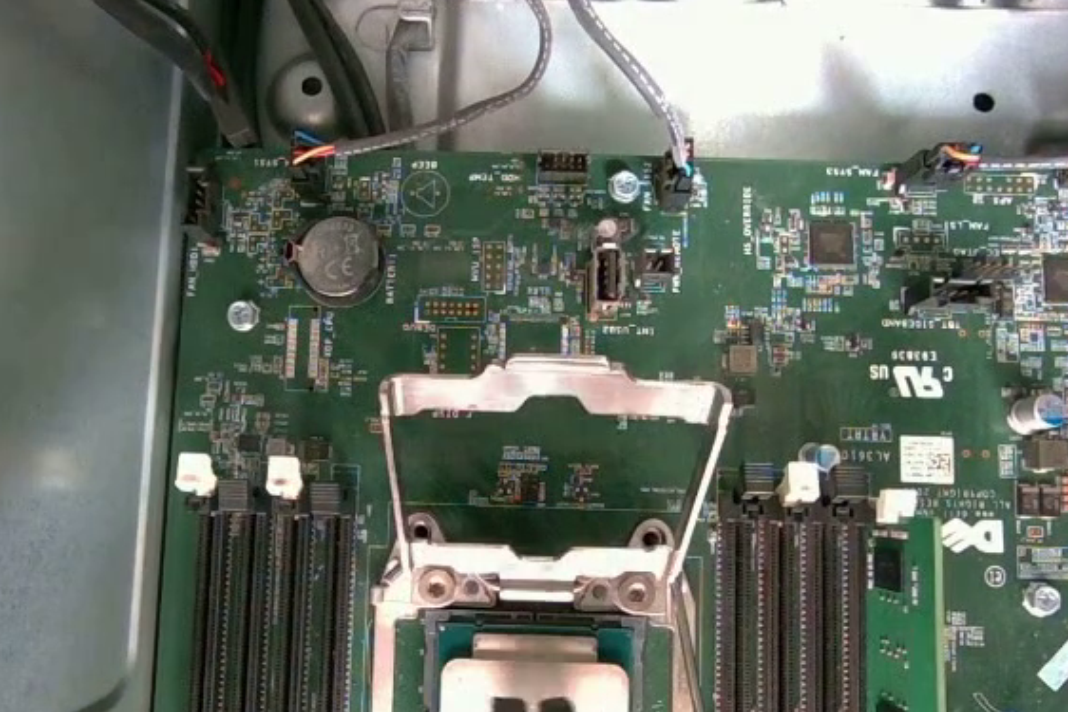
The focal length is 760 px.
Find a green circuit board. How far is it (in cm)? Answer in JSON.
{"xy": [808, 287], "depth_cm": 18.7}
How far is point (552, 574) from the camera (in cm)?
17.3
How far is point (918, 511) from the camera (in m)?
0.180
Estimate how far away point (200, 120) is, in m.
0.193
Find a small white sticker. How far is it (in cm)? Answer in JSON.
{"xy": [926, 456], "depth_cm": 18.2}
